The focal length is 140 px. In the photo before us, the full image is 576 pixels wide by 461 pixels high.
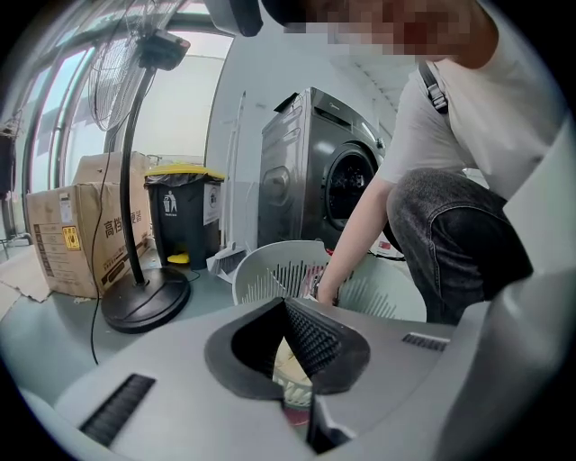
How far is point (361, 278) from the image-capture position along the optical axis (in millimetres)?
328

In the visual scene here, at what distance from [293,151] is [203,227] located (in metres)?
0.55

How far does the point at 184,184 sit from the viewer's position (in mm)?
485

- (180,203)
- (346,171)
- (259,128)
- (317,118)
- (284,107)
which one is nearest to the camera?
(317,118)

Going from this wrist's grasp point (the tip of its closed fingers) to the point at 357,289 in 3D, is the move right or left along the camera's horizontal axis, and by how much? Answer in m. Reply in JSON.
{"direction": "right", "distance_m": 0.191}

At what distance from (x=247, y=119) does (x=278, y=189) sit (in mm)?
777

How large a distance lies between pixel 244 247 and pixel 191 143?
102.6 centimetres

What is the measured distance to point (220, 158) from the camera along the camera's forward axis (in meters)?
0.85

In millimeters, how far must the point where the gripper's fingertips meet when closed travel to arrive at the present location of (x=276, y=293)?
281

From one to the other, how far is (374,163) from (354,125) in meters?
0.24

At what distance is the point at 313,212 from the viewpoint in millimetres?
471

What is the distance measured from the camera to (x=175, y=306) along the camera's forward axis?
1.200ft

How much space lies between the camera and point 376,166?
0.59m

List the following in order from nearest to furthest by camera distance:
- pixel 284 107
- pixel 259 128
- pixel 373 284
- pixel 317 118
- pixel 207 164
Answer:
pixel 373 284
pixel 317 118
pixel 284 107
pixel 207 164
pixel 259 128

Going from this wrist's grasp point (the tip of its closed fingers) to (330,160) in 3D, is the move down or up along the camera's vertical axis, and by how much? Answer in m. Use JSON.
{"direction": "up", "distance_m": 0.301}

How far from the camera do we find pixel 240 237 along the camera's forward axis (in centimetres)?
85.7

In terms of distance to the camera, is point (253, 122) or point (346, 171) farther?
point (253, 122)

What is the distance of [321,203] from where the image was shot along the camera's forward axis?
47.7 cm

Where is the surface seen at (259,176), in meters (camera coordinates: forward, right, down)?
(0.858, -0.173, -0.352)

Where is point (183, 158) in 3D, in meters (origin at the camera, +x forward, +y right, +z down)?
(0.919, -0.873, -0.607)

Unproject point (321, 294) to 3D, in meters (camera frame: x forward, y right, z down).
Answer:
(0.298, 0.085, 0.153)

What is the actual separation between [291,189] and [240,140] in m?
0.75

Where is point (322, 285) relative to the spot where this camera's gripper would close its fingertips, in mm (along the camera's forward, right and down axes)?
(192, 79, 78)

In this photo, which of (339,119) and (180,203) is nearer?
(339,119)

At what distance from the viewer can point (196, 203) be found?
22.54 inches

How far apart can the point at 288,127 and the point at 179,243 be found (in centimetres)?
77.0

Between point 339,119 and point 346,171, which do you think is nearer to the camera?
point 339,119
